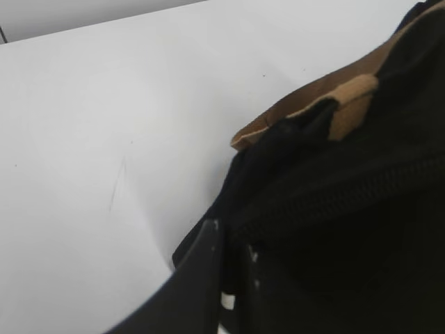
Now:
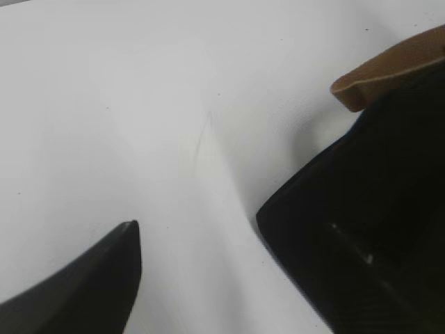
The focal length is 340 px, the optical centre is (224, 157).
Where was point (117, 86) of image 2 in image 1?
[29, 132]
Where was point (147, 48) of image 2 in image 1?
[60, 92]
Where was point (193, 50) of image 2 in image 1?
[108, 91]
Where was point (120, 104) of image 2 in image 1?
[33, 149]
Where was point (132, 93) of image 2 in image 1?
[46, 137]
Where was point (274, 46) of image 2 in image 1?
[186, 84]
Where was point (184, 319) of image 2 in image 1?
out of view
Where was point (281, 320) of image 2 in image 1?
out of view
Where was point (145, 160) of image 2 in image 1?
[61, 203]
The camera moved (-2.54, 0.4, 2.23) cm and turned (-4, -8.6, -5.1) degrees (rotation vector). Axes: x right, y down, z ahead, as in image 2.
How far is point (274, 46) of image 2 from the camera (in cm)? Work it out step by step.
In image 1: (186, 84)
Lens distortion: small
With the camera's turn undone = (186, 84) rotated by (4, 8.6, 5.1) degrees = (245, 58)
Parallax in x = 245 - 274 = -29 px
Pixels from centre = 245 - 224 = 21 px
Depth = (focal length · move right - pixels from centre · move ahead) / parallax = (340 · (-2.54) - 21 · 2.23) / (-29) = (-863.6 - 46.83) / (-29) = -910.43 / (-29) = 31.4 cm
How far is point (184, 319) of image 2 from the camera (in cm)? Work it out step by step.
In image 1: out of view, so can't triangulate
Estimated depth ≈ 20.3 cm
